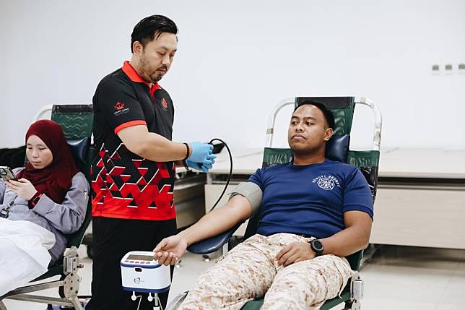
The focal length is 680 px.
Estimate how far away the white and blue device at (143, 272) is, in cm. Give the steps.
Edges: (121, 271), (171, 271)
True size ≈ 15.2 cm
Apparent size = 171 - 121 = 50 px
Depth = focal length * true size / apparent size = 680 * 15.2 / 50 = 206.7 cm
